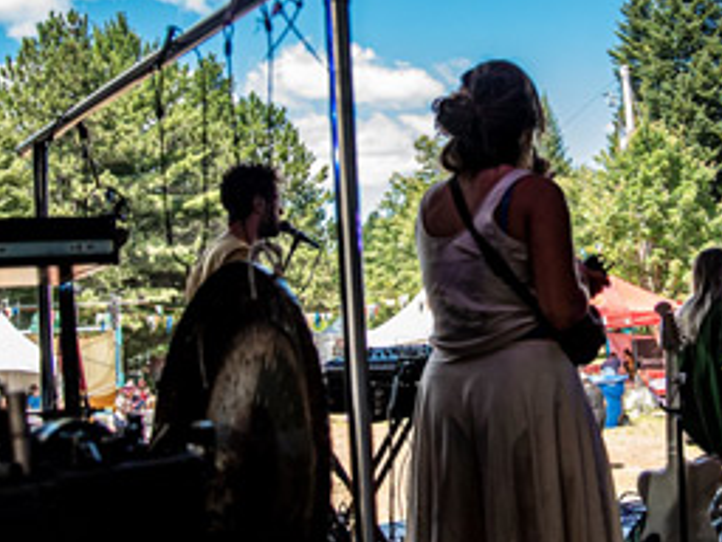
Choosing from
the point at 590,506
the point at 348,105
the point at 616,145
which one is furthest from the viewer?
the point at 616,145

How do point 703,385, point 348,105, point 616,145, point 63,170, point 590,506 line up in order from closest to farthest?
point 348,105, point 590,506, point 703,385, point 63,170, point 616,145

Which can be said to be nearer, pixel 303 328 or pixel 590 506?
pixel 303 328

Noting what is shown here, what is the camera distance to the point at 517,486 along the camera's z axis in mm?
2567

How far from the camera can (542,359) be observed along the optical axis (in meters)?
2.57

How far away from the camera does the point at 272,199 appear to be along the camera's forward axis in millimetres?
3678

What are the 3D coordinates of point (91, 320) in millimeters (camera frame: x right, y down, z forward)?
(-8771, 1544, 38140)

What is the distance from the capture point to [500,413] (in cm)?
256

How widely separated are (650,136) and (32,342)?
82.2ft

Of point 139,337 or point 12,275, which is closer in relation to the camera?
point 12,275

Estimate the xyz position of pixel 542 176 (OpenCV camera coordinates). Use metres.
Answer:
(0.44, -0.23, 2.68)

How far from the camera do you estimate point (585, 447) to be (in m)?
2.57

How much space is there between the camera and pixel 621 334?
24.7m

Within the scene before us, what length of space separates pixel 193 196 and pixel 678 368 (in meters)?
31.5

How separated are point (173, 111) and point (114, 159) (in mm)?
2464

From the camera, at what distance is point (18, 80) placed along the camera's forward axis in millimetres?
43305

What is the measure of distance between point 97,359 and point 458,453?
2400 cm

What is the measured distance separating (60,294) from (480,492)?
132 centimetres

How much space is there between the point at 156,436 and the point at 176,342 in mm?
201

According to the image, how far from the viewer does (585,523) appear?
2546mm

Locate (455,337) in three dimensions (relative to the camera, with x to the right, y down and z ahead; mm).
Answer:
(227, 156, 2657)

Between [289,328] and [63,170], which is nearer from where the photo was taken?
[289,328]

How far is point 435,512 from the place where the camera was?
8.83ft
